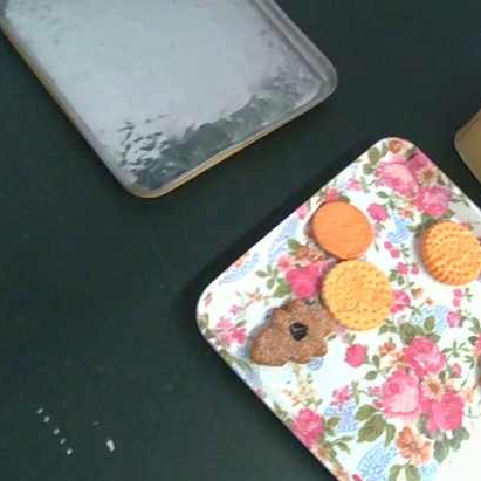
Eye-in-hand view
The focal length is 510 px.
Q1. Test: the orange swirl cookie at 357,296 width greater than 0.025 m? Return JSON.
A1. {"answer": true}

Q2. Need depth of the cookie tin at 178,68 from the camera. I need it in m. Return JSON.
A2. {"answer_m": 0.362}

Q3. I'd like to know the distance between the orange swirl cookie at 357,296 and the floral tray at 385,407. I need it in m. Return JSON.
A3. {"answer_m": 0.072}

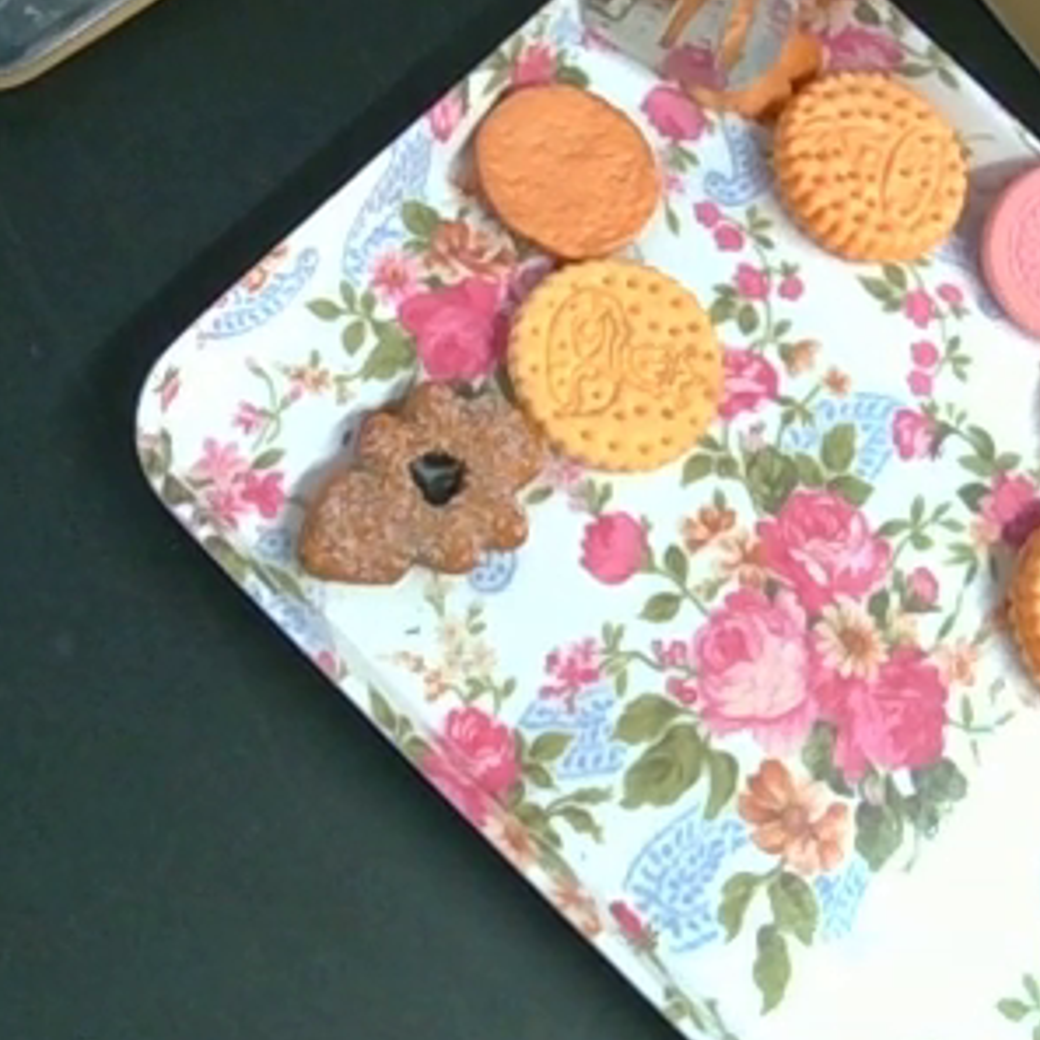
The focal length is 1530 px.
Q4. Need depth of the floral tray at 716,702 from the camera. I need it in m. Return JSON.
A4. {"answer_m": 0.317}

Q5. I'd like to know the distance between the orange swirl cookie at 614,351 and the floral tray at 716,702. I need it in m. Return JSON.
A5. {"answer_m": 0.076}

